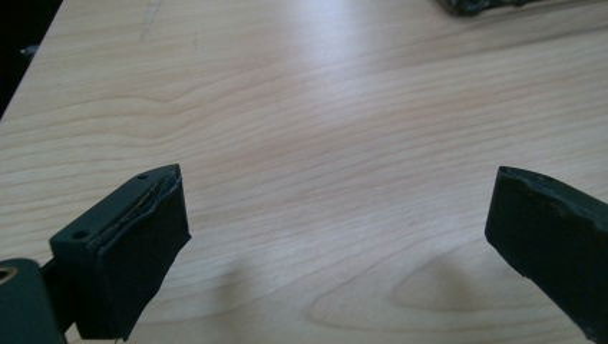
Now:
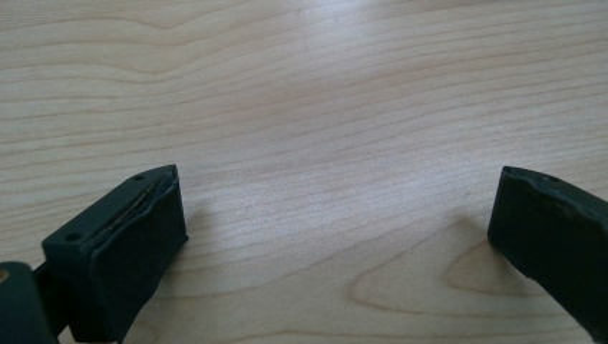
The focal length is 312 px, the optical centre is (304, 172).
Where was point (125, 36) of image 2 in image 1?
[134, 110]
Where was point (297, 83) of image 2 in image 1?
[270, 138]
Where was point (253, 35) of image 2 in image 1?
[235, 101]
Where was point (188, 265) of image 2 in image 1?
[172, 295]
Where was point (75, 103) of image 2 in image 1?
[91, 165]
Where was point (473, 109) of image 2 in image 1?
[420, 150]
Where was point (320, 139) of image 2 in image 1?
[287, 183]
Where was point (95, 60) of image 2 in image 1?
[109, 130]
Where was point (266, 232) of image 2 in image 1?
[238, 264]
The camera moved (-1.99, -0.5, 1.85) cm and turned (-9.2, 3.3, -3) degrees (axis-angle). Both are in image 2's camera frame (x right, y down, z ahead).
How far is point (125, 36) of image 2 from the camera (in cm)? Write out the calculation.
Same point in image 1: (134, 110)
Lens distortion: small
Without the rotation = (134, 110) rotated by (9.2, -3.3, 3) degrees = (106, 42)
Parallax in x = 106 - 125 = -19 px
Pixels from centre = 106 - 304 = -198 px
Depth = (focal length * move right - pixels from centre * move ahead) / parallax = (312 * (-1.99) - (-198) * 1.85) / (-19) = (-620.88 - (-366.3)) / (-19) = -254.58 / (-19) = 13.4 cm
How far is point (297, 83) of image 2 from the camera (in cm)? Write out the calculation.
Same point in image 1: (270, 138)
Lens distortion: small
Without the rotation = (270, 138) rotated by (9.2, -3.3, 3) degrees = (254, 83)
Parallax in x = 254 - 297 = -43 px
Pixels from centre = 254 - 304 = -50 px
Depth = (focal length * move right - pixels from centre * move ahead) / parallax = (312 * (-1.99) - (-50) * 1.85) / (-43) = (-620.88 - (-92.5)) / (-43) = -528.38 / (-43) = 12.3 cm
